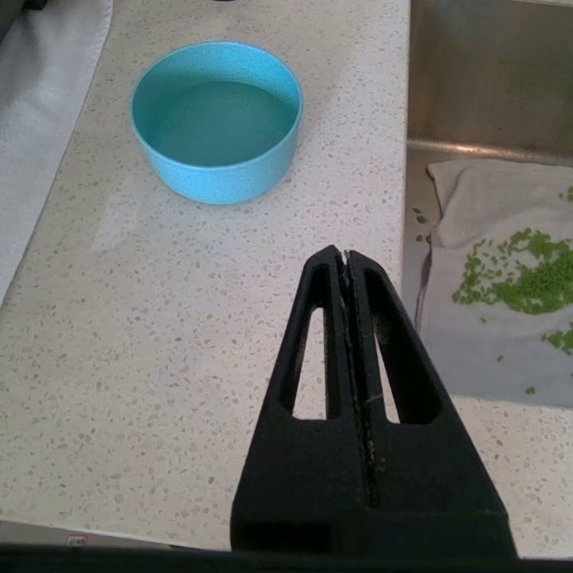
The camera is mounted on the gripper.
the bowl at x=216, y=102 width:
10 cm
the bowl at x=216, y=102 depth value:
36 cm
